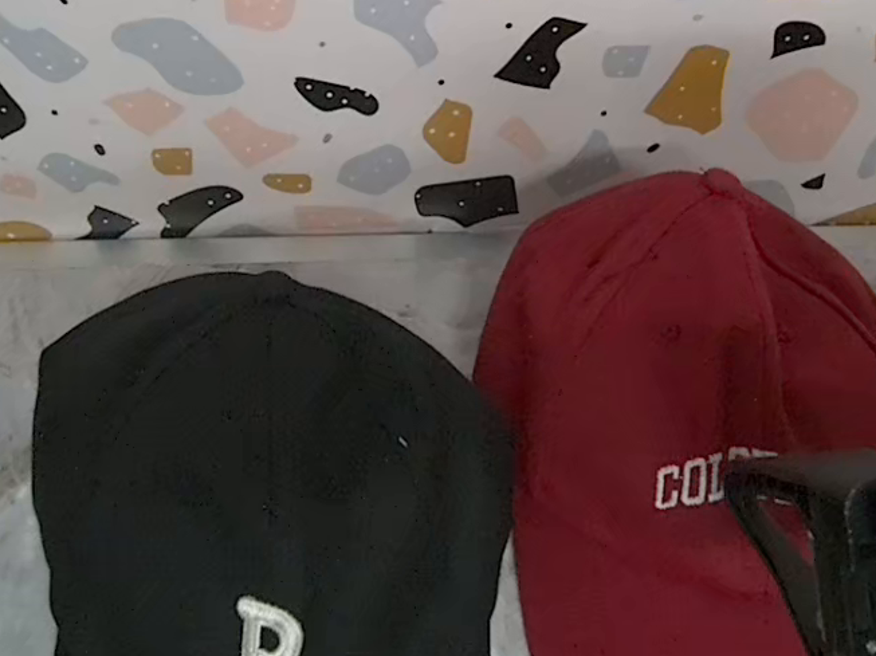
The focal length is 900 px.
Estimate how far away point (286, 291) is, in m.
0.328
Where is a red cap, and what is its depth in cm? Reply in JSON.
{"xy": [691, 344], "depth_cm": 34.3}
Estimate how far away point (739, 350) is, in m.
0.341
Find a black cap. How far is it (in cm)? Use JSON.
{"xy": [271, 462], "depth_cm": 30.0}
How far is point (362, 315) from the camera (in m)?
0.338
